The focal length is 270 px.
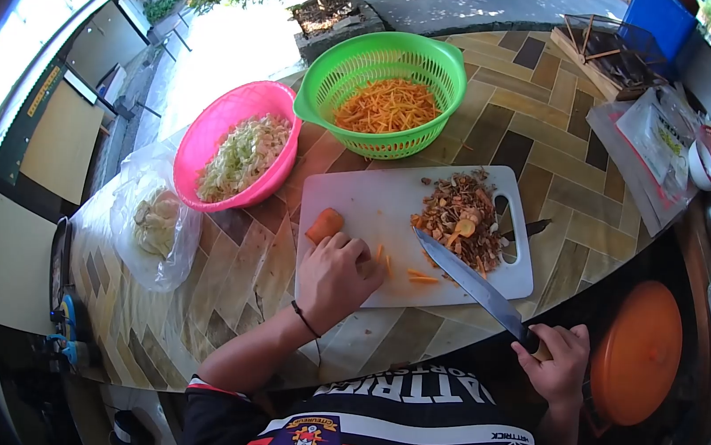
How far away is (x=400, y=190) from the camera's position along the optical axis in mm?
390

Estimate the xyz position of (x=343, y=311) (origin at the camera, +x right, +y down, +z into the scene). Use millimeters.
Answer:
(-14, 99, 292)

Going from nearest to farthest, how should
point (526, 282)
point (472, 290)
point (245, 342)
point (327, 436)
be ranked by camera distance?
point (327, 436)
point (472, 290)
point (245, 342)
point (526, 282)

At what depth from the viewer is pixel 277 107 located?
45.6cm

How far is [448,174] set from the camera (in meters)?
0.39

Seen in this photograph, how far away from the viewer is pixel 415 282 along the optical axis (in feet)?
1.14

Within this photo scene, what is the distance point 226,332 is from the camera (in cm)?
37.0

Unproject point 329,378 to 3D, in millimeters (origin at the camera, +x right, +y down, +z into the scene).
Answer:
(-39, 211, 326)

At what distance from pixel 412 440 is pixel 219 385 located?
0.23 metres

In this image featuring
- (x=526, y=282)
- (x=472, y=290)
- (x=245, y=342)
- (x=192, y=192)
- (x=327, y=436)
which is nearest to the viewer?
(x=327, y=436)

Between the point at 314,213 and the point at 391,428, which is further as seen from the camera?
the point at 314,213

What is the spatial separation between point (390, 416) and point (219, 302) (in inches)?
12.62

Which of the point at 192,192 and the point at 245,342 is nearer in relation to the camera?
the point at 245,342

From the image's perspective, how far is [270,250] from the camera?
406 mm

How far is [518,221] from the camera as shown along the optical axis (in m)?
0.34

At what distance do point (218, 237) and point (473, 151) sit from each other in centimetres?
45.0

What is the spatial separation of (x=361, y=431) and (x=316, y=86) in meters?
0.42

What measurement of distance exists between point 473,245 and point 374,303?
15.2cm

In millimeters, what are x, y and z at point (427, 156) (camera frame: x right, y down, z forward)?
(113, -104, 409)

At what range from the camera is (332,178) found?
1.353ft

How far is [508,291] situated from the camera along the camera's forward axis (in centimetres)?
31.0

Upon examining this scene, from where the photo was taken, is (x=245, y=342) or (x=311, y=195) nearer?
(x=245, y=342)

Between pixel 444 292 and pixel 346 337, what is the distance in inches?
5.72
